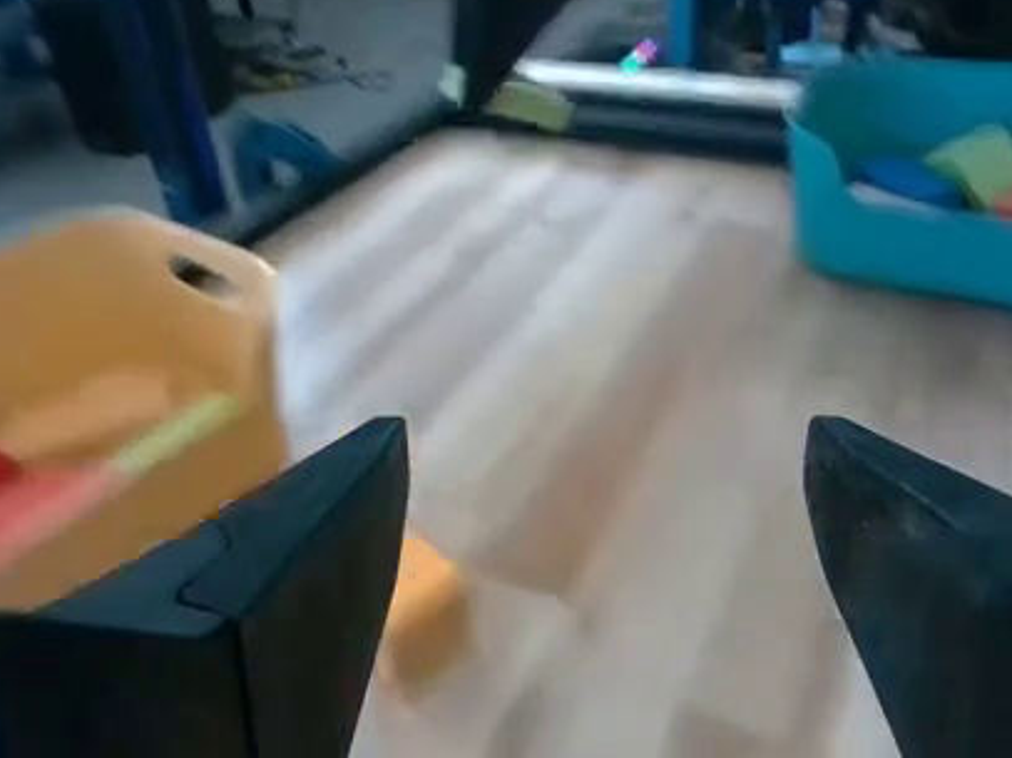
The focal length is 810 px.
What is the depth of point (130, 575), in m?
0.06
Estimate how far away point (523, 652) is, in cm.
24.8
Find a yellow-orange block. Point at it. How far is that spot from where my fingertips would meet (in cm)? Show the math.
Where the fingertips would meet: at (617, 459), depth ~ 11.0 cm
Yellow-orange block: at (428, 610), depth ~ 23.2 cm
Ahead = object depth - fingertip depth = 23.2 - 11.0 = 12.2 cm
Right of the fingertips ~ -4.3 cm
Down from the fingertips ~ 6.5 cm
Distance = sqrt(ahead**2 + right**2 + down**2) = sqrt(12.2**2 + (-4.3)**2 + 6.5**2) = 14.5 cm
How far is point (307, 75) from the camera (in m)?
3.71
